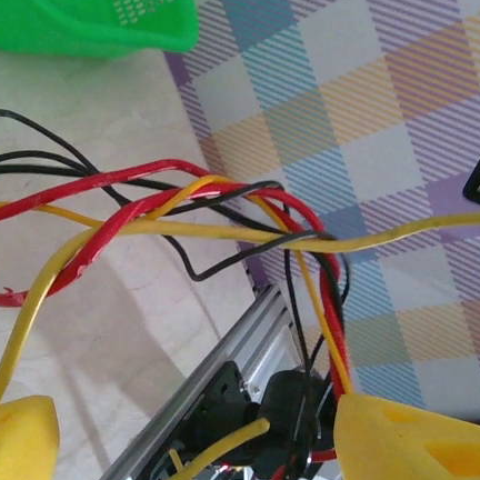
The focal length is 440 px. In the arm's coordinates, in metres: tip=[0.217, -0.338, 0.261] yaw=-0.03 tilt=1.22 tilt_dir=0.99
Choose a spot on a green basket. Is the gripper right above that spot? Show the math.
Green basket: pixel (37, 19)
Where the gripper would land: left of the image
Error right in the image ~ 0.017 m
Error up in the image ~ 0.275 m
Image right, in the arm's axes = (cos(yaw), sin(yaw)) = (cos(-0.03), sin(-0.03)) = (1.000, -0.030)
Image up, in the arm's axes = (-sin(yaw), cos(yaw)) = (0.030, 1.000)
Move = error right * image right + error up * image up = 0.017 * (1.000, -0.030) + 0.275 * (0.030, 1.000) = (0.025, 0.274) m
Target = tip + move = (0.217, -0.338) + (0.025, 0.274) = (0.242, -0.064) m
Length of the move = sqrt(0.025**2 + 0.274**2) = 0.275 m
Lined up (within 0.02 m)? 0.275 >= 0.02, so no
